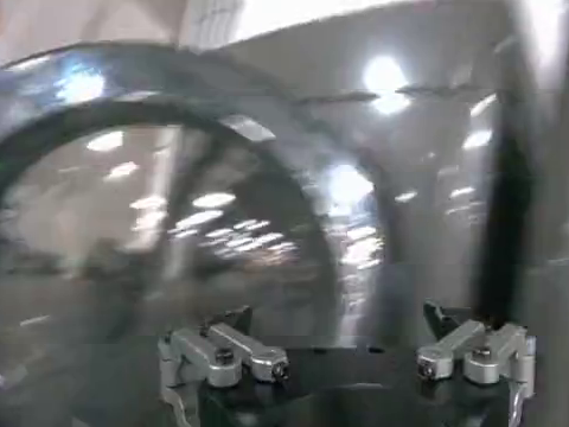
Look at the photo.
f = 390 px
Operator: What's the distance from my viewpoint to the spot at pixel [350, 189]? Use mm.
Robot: 172
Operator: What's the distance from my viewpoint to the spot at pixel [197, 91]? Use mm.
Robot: 183
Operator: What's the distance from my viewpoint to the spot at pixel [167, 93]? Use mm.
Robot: 185
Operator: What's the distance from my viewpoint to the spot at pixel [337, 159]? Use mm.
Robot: 173
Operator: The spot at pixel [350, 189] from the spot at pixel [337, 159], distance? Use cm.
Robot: 1.4
